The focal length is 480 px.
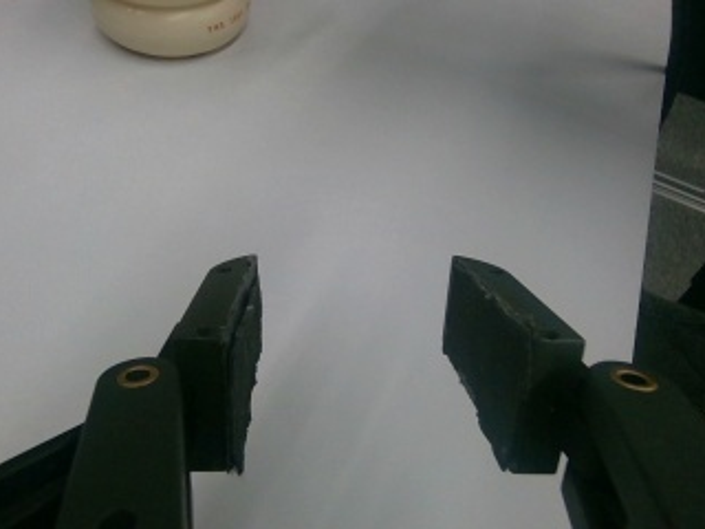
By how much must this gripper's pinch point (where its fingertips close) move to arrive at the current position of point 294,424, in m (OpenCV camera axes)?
(-0.023, 0.054, 0.070)

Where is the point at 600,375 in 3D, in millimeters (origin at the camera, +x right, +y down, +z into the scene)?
(35, 16, 70)

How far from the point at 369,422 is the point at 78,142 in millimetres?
208

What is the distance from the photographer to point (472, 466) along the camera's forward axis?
187 millimetres

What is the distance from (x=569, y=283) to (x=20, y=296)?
255 millimetres

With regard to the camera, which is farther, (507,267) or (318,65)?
(318,65)

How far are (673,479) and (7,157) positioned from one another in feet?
0.95

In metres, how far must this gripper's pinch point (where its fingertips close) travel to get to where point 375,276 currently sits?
0.12

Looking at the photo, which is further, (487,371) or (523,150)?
(523,150)

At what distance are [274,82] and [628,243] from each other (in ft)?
0.73

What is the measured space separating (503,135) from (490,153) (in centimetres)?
2.1

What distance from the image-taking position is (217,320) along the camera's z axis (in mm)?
77

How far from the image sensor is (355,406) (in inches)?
7.56

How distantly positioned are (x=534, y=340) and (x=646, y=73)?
0.38 m

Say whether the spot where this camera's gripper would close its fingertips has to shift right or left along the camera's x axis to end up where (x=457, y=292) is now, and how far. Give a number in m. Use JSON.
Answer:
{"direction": "right", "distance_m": 0.021}

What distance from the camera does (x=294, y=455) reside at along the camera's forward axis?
0.582 ft

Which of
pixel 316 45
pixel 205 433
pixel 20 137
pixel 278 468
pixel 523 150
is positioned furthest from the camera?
pixel 316 45

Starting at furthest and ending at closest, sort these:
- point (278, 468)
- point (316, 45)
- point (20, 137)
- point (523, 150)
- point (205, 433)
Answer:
point (316, 45) → point (523, 150) → point (20, 137) → point (278, 468) → point (205, 433)

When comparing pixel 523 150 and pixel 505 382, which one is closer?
pixel 505 382

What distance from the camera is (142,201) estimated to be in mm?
231

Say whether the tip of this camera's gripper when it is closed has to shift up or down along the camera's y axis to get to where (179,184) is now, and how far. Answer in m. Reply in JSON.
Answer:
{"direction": "up", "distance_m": 0.049}

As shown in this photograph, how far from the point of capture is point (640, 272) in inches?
10.13

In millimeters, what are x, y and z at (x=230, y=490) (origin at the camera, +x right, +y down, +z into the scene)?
(-44, 80, 167)

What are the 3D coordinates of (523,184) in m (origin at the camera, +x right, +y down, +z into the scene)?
(0.096, -0.046, 0.281)

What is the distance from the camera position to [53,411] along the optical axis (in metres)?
0.17

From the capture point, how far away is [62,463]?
0.203ft

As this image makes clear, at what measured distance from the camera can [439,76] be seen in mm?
327
